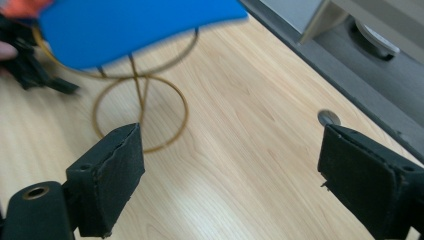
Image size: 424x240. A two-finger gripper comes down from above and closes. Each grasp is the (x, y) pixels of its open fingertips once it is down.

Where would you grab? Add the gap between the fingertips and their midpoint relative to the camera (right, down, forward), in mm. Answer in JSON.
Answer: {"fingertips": [[127, 68], [131, 86]], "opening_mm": 33, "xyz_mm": [-121, -62, 318]}

